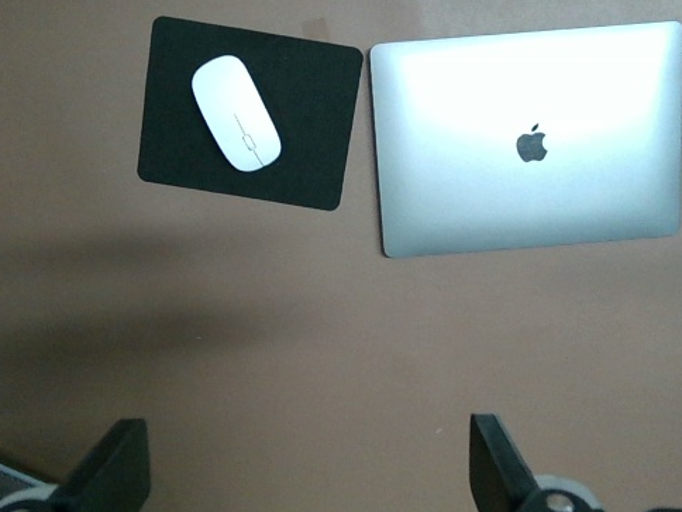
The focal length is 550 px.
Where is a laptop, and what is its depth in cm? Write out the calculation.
Pixel: (529, 138)
Opposite edges: (377, 151), (681, 128)
Span in pixels = sqrt((681 - 377)^2 + (151 - 128)^2) = 305 px
Physical span ≈ 30.2 cm
Distance from the camera = focal length * physical span / span in pixels = 550 * 30.2 / 305 = 54.5 cm
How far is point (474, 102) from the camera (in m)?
0.532
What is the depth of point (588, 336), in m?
0.578
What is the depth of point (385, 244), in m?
0.558
